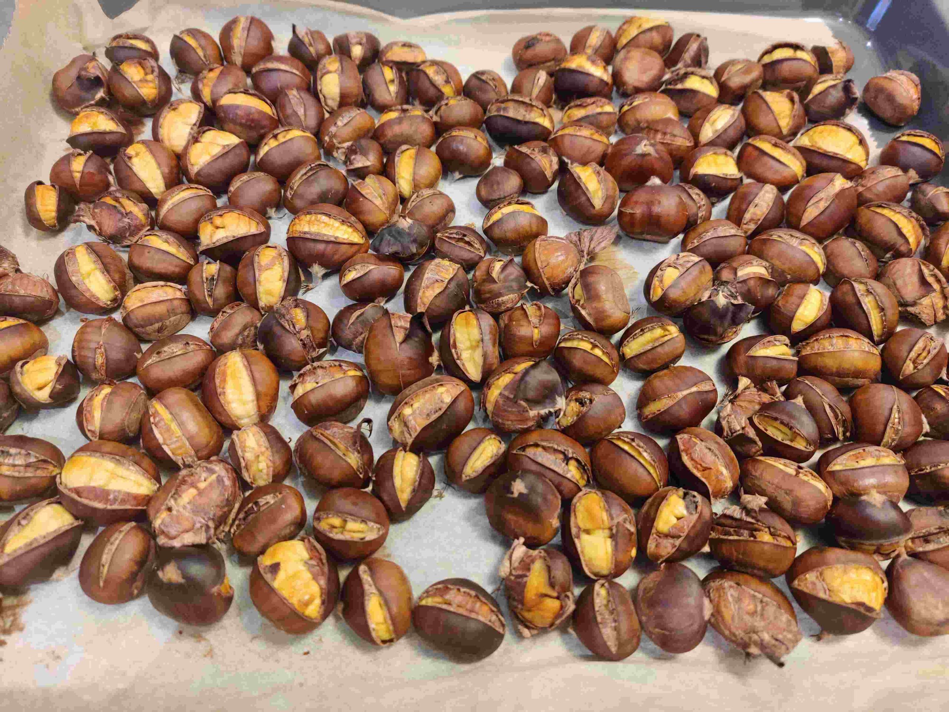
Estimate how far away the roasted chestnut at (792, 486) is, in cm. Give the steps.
Opposite edges: (745, 460), (827, 514)
Physical span ≈ 3.7 cm
Apparent span = √((827 - 745)² + (514 - 460)²) = 98 px
Focal length ≈ 740 px
Distance from the camera = focal length · physical span / apparent span = 740 · 3.7 / 98 = 27.9 cm
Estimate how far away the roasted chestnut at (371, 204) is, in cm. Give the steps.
Opposite edges: (354, 181), (391, 220)
Physical span ≈ 2.5 cm
Apparent span = √((391 - 354)² + (220 - 181)²) = 54 px
Distance from the camera = focal length · physical span / apparent span = 740 · 2.5 / 54 = 34.3 cm
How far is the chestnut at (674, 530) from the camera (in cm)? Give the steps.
Opposite edges: (673, 486), (673, 562)
Physical span ≈ 2.6 cm
Apparent span = 562 - 486 = 76 px
Distance from the camera = focal length · physical span / apparent span = 740 · 2.6 / 76 = 25.3 cm
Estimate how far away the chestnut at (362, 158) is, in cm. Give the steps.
Opposite edges: (363, 137), (363, 178)
Physical span ≈ 2.0 cm
Apparent span = 178 - 137 = 41 px
Distance from the camera = focal length · physical span / apparent span = 740 · 2.0 / 41 = 36.1 cm
